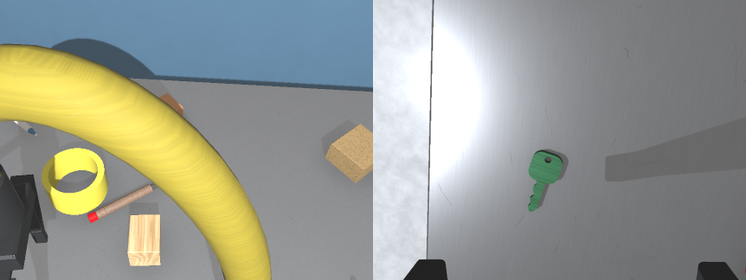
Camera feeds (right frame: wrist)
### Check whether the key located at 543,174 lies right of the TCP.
no

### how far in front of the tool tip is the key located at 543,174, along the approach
Something like 0.071 meters.

